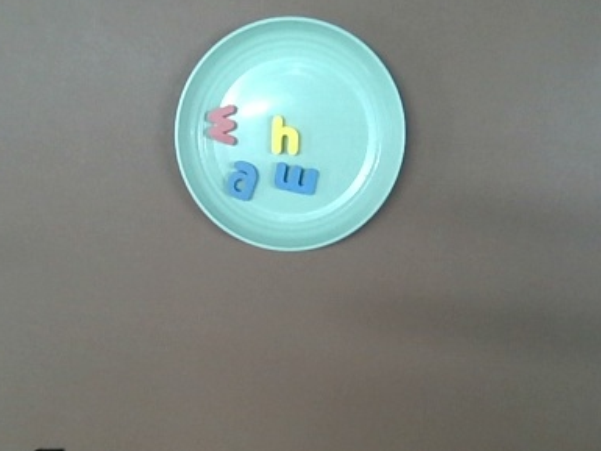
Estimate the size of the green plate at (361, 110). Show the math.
True span ≈ 20.0 cm
Edge pixels: (289, 17), (289, 252)
Span in the image = 252 - 17 = 235 px
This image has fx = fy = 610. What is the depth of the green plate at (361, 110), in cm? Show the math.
Distance = focal length * true span / span in the image = 610 * 20.0 / 235 = 51.9 cm
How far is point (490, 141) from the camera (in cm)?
53.9
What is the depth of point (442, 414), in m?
0.592
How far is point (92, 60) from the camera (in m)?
0.545
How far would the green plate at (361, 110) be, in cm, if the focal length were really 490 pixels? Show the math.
Distance = focal length * true span / span in the image = 490 * 20.0 / 235 = 41.7 cm
